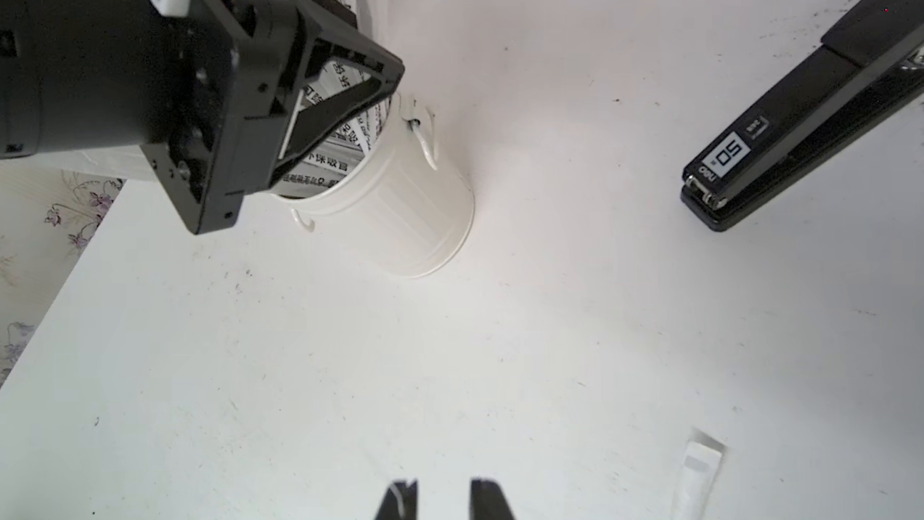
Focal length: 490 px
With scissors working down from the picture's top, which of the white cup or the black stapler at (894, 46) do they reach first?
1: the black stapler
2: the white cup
1: the black stapler
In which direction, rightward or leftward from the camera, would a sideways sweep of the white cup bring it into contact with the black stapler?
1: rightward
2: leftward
1: rightward
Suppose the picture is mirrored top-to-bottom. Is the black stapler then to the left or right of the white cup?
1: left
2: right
2: right
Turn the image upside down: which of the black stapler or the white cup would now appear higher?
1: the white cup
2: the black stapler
1: the white cup
